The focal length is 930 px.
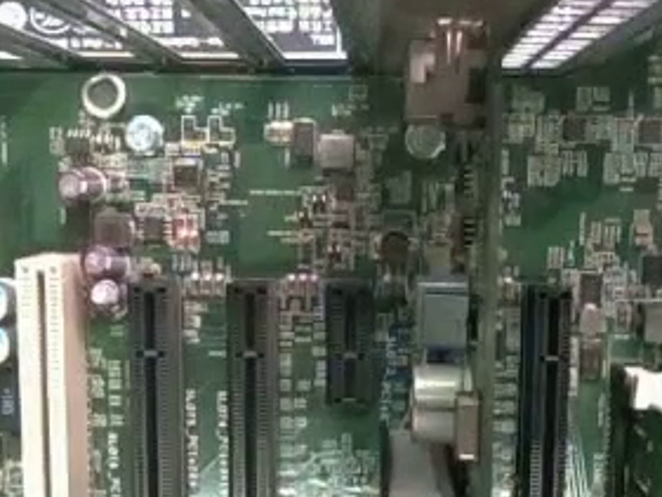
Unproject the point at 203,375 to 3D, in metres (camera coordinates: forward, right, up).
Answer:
(0.200, -0.027, -0.027)

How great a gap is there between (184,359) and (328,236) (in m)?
0.041

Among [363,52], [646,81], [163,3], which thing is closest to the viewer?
[163,3]

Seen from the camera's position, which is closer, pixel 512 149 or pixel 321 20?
pixel 321 20

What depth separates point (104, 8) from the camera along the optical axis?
14.0 cm

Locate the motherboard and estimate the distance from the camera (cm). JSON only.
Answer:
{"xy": [250, 168], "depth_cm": 19.7}

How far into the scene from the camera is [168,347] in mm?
199

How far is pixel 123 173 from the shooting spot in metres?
0.199

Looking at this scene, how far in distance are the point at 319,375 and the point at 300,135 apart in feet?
0.168

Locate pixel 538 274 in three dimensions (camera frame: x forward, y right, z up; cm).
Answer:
(19.5, 4.4, -0.6)

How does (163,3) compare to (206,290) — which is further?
(206,290)

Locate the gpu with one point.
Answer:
[432,495]

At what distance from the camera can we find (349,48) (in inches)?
6.68

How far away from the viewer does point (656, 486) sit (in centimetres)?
17.9

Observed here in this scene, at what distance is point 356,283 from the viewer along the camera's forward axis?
195 millimetres

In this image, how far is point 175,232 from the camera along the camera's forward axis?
19.9 centimetres

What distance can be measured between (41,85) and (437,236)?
3.48 inches

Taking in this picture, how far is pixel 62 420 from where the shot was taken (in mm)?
193
